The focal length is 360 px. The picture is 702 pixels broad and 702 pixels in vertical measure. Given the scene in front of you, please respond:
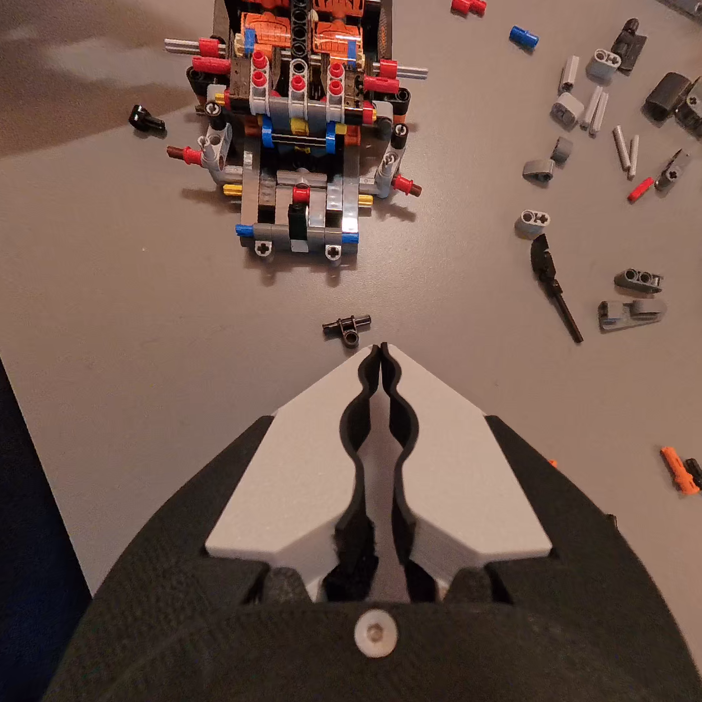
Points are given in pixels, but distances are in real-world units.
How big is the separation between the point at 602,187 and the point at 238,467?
0.23 meters

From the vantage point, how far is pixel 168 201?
0.650 ft

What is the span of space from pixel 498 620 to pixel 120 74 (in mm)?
276

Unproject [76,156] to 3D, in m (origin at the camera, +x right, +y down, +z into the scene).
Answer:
(-0.133, -0.093, 0.202)

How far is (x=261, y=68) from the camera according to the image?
0.17 meters

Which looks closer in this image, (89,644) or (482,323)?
(89,644)

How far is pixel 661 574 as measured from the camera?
15.9 centimetres

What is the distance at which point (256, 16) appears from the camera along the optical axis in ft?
0.63

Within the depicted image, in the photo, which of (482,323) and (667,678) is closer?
(667,678)

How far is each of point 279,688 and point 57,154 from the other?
0.816 feet

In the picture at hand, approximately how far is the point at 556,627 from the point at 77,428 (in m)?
0.20

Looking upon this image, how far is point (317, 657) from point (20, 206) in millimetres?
242

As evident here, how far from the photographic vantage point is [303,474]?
7.7cm

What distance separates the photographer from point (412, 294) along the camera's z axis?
0.19 meters

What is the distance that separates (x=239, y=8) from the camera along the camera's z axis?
198 mm

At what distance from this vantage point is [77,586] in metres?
0.17

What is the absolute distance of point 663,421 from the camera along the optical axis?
173 mm

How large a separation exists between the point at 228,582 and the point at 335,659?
0.074 feet

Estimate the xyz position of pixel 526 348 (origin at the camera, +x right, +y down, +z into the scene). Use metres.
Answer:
(0.093, 0.000, 0.182)

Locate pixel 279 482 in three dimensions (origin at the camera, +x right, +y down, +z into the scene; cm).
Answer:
(-1.4, 2.8, 7.5)
